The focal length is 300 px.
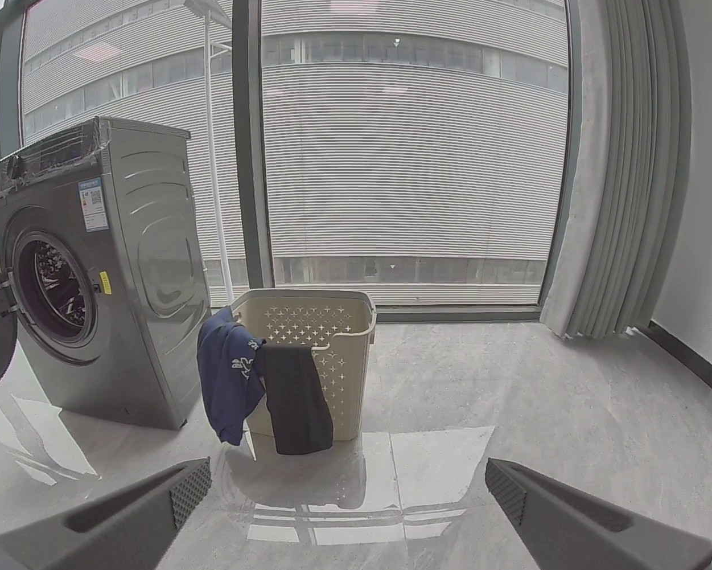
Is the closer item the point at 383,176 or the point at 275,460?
the point at 275,460

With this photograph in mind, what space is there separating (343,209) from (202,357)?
0.90 m

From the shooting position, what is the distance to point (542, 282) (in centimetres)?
148.3

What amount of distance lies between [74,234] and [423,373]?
1.12 metres

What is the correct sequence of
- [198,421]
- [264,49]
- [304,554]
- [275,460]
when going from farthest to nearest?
[264,49]
[198,421]
[275,460]
[304,554]

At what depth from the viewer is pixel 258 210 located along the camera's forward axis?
1140 mm

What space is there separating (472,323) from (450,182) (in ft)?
2.24

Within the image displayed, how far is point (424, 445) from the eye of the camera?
2.385 feet

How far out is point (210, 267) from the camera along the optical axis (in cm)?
132.6

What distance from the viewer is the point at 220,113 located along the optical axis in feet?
3.48

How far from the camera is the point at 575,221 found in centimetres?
111.7

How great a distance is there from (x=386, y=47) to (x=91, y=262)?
1.29 metres

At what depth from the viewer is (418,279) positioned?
1437mm

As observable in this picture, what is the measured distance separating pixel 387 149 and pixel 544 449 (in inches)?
48.60

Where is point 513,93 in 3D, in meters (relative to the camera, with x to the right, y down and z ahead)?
(0.718, -0.880, 1.138)

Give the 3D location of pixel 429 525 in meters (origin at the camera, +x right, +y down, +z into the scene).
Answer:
(0.167, 0.515, 0.506)

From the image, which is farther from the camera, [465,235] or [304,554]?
[465,235]

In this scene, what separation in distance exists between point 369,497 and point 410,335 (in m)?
0.80

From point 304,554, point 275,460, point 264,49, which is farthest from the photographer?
point 264,49

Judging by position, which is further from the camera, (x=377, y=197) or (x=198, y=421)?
(x=377, y=197)

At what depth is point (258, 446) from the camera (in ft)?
2.30

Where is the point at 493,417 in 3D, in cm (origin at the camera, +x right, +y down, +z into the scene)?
(43.3, 40.3, 81.8)

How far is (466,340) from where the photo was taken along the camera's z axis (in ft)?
4.14
